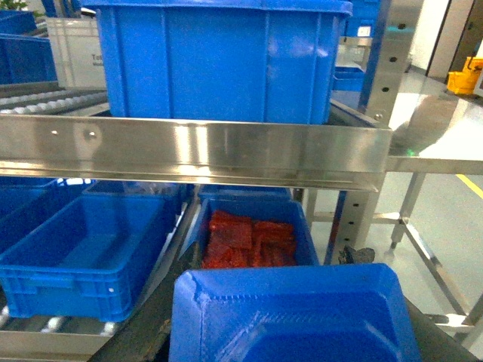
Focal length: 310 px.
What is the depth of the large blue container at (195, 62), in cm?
42.6
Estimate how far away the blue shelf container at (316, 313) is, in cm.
6.2
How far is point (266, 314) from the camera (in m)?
0.060
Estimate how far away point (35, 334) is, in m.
0.722
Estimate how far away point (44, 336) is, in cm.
72.5
